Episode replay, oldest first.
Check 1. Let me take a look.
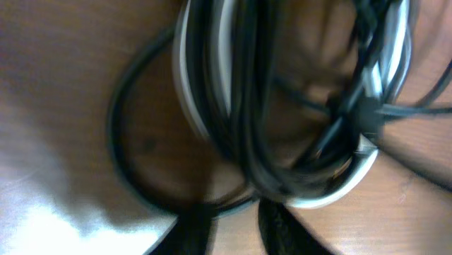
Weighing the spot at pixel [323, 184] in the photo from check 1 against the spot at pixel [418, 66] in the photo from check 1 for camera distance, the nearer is the spot at pixel [323, 184] in the photo from check 1.
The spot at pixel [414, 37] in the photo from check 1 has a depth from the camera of 14.2 centimeters.
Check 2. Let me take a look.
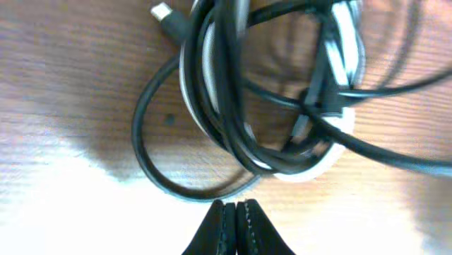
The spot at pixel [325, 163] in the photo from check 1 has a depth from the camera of 10.9 centimeters.
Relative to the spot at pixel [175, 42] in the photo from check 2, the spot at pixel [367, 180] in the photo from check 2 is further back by 6.3 centimeters.
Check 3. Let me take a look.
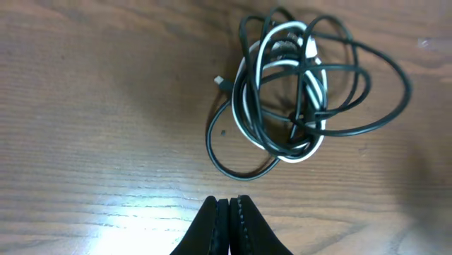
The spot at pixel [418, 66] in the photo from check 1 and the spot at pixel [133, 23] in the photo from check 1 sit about 17.3 centimeters from each other.
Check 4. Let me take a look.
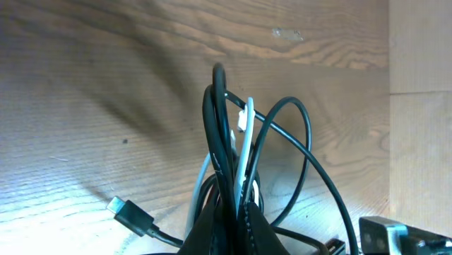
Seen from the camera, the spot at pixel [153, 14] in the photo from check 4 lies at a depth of 24.4 centimeters.
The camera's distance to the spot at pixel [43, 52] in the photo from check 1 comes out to 7.4 centimeters.
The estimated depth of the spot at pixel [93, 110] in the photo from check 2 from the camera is 10.3 centimeters.
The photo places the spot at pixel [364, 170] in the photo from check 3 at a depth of 26.2 centimeters.
